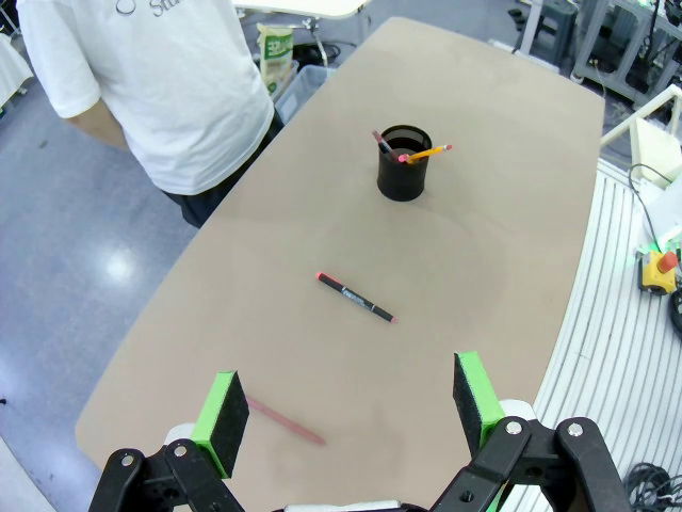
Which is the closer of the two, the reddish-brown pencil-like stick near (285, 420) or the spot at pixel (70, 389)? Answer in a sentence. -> The reddish-brown pencil-like stick near (285, 420) is in front.
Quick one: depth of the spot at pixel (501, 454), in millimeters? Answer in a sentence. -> I'd say 85 mm.
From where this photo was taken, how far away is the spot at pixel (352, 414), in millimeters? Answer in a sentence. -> It's 507 mm away.
